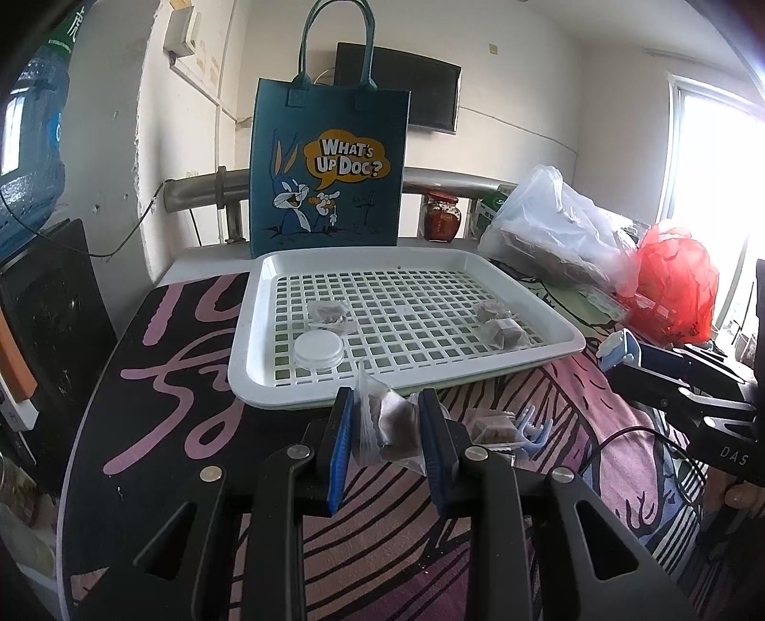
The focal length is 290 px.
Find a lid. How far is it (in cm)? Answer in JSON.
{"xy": [317, 350], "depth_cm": 21.7}
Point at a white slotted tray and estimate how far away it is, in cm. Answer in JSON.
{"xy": [410, 300], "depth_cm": 32.5}
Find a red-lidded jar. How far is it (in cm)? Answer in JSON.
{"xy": [439, 214], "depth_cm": 56.1}
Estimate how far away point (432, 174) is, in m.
0.581
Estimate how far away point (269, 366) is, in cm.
21.3
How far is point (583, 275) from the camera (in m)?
0.413
